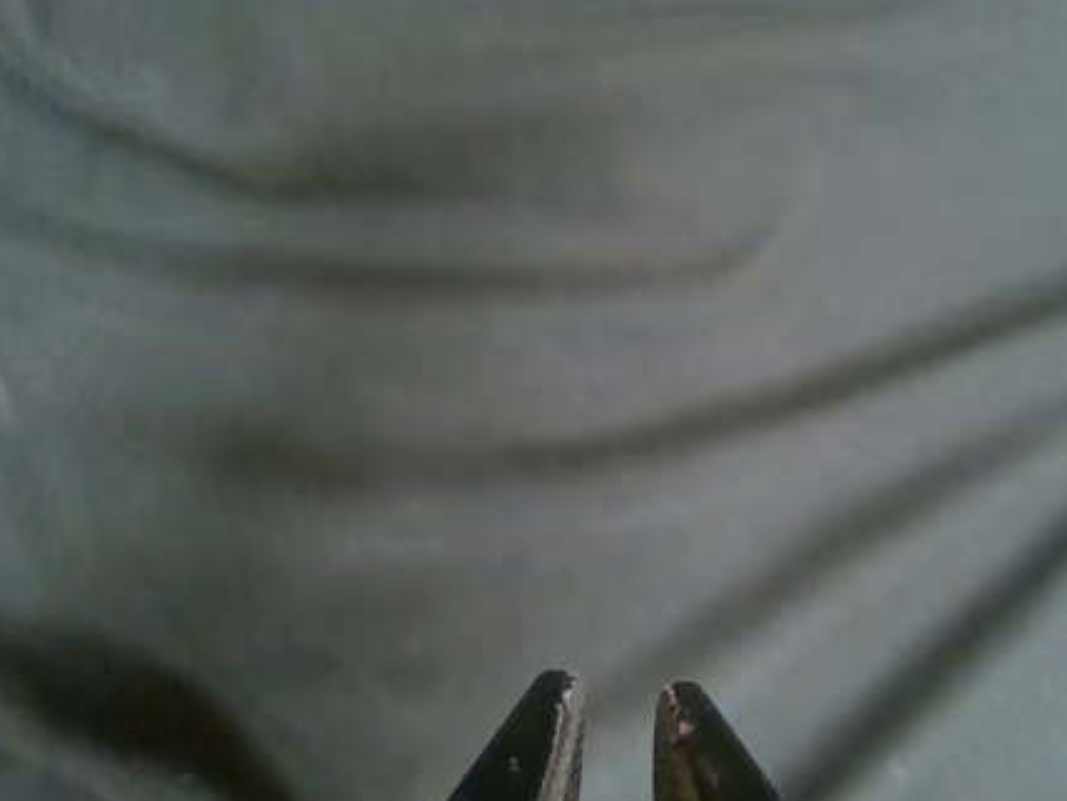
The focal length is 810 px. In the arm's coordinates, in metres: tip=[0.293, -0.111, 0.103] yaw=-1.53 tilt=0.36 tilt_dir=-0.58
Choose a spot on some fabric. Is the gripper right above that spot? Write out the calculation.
Fabric: pixel (774, 339)
Spot straight below the gripper: (526, 487)
Error right in the picture: about 0.065 m
Error up in the picture: about 0.036 m
Picture right, in the arm's axes = (cos(yaw), sin(yaw)) = (cos(-1.53), sin(-1.53)) = (0.041, -0.999)
Picture up, in the arm's axes = (-sin(yaw), cos(yaw)) = (0.999, 0.041)
Move = error right * picture right + error up * picture up = 0.065 * (0.041, -0.999) + 0.036 * (0.999, 0.041) = (0.039, -0.063) m
New position = tip + move = (0.293, -0.111) + (0.039, -0.063) = (0.332, -0.174) m
Length of the move = sqrt(0.039^2 + (-0.063)^2) = 0.074 m
Lined up (within 0.02 m)? 0.074 >= 0.02, so no
